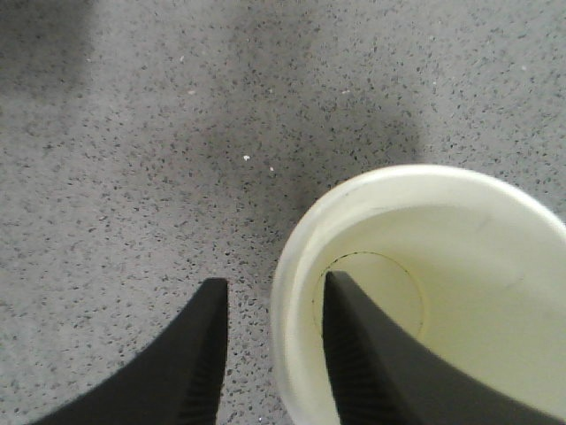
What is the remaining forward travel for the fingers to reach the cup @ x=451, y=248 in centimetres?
Projected onto the approach axis, the distance from the fingertips to the cup @ x=451, y=248 comes to 3.9 cm.

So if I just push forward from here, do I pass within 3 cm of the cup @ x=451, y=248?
no

